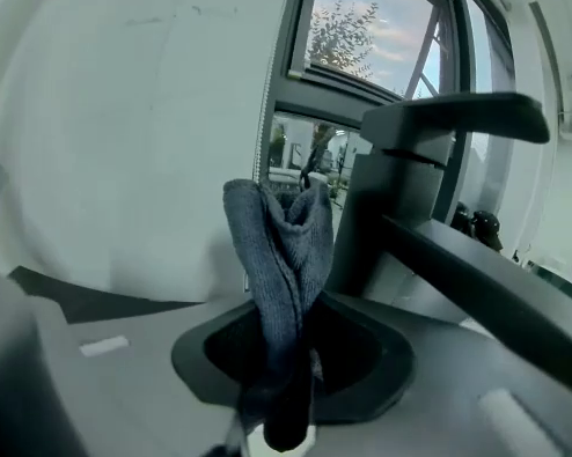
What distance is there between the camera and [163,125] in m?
0.11

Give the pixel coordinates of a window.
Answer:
(376, 22)

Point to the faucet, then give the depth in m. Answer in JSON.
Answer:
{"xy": [410, 198], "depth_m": 0.076}

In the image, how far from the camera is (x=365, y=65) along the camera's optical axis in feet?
1.22

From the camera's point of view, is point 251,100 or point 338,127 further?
point 338,127

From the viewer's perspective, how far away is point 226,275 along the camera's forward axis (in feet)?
0.60

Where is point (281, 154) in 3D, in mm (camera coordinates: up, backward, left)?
(220, -491, 14)

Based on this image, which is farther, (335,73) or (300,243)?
(335,73)

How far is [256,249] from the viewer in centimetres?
8.4

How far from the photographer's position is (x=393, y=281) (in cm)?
10.3

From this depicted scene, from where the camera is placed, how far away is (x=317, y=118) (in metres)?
0.43

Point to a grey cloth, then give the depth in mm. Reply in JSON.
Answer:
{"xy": [281, 259], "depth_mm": 87}

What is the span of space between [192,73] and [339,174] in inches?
20.61

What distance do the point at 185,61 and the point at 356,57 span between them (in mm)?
551

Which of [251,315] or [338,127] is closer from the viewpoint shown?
[251,315]

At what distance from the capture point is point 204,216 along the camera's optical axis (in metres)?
0.15

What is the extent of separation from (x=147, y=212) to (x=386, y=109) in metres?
0.20

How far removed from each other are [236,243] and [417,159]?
0.332 feet

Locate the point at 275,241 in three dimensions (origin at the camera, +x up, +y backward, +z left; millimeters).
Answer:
(-7, -89, 6)

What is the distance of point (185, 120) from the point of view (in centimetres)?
11.7

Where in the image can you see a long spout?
(504, 311)
